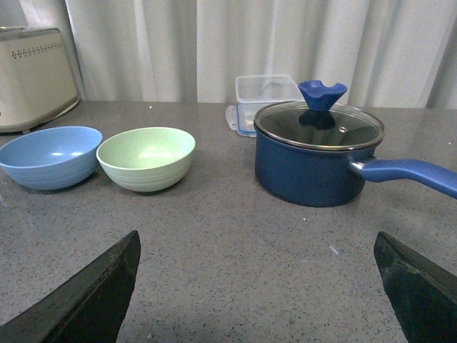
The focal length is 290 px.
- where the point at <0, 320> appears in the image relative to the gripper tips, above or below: below
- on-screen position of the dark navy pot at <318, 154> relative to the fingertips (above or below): above
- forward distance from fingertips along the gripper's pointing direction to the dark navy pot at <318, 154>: 21.1 centimeters
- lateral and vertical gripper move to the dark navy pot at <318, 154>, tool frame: 9.1 centimeters right and 7.0 centimeters down
